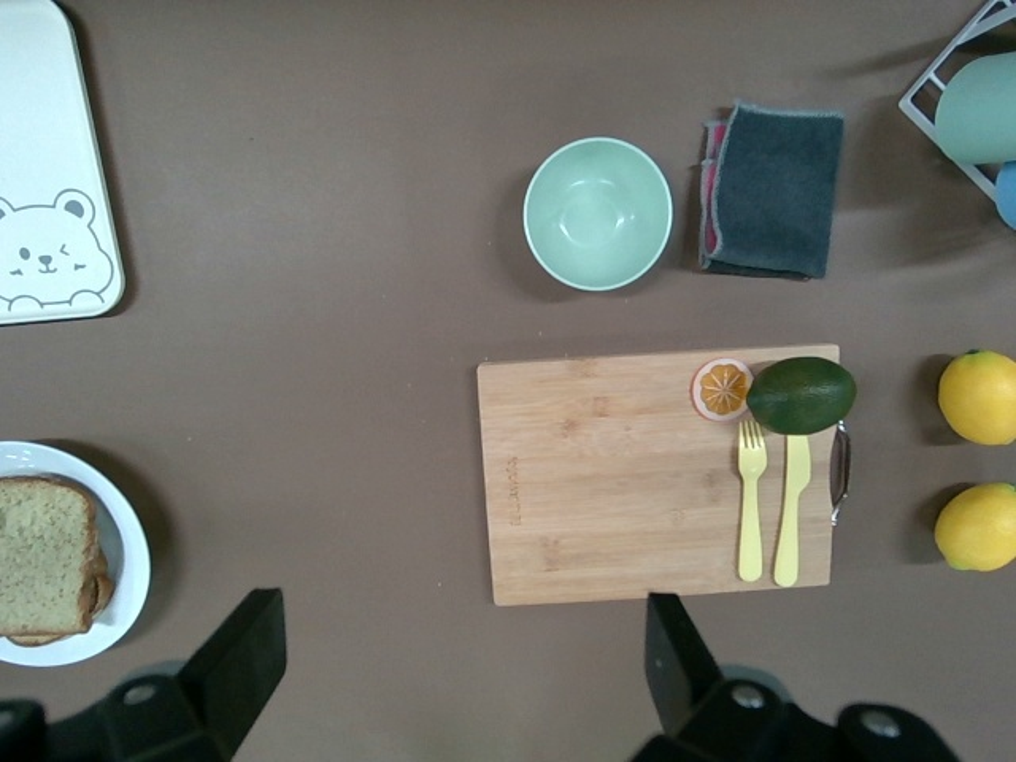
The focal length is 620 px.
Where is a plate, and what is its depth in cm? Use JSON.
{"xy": [23, 459], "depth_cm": 55.4}
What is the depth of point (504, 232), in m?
0.549
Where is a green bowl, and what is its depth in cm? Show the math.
Location: (597, 213)
Endpoints: (598, 137), (598, 289)
Size in pixels = 289 - 137 = 152 px
Physical size ~ 12.1 cm
Depth = focal length * physical size / size in pixels = 620 * 12.1 / 152 = 49.4 cm
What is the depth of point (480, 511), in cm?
59.4
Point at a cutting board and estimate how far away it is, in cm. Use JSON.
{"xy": [611, 483], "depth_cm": 57.6}
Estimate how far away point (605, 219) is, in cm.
53.2
